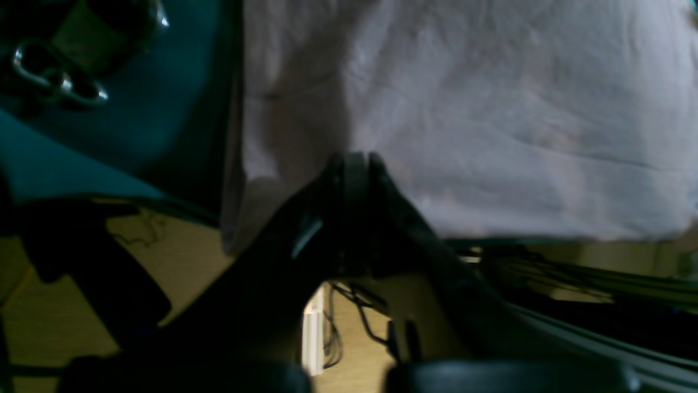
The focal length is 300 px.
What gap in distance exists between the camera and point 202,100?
5.89 inches

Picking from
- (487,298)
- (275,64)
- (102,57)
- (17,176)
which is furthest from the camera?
(275,64)

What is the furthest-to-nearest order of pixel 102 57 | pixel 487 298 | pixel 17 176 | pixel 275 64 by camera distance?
pixel 275 64
pixel 102 57
pixel 17 176
pixel 487 298

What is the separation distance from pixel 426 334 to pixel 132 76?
0.165 metres

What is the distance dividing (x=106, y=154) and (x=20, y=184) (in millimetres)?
39

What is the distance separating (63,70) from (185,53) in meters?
0.049

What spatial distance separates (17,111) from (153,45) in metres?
0.061

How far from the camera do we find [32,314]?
2.193 feet

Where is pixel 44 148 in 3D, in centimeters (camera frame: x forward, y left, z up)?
(10.5, 11.2, 1.8)

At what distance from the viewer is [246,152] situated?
152mm

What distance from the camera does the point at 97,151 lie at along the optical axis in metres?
0.133

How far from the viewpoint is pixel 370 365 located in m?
1.013

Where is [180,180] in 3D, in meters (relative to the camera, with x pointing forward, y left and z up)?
(0.146, 0.086, 0.009)

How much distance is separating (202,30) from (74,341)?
91.5 cm

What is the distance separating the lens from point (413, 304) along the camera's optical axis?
2.91 inches

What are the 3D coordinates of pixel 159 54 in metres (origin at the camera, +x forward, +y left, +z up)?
(0.142, 0.095, 0.070)

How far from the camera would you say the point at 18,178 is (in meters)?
0.098

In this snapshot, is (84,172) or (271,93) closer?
(84,172)

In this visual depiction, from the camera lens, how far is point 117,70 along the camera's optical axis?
0.134m

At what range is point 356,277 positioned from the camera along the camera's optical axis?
0.104 metres

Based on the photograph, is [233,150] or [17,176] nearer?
[17,176]

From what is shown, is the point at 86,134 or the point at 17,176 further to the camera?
the point at 86,134

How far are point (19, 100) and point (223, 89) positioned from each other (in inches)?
3.19
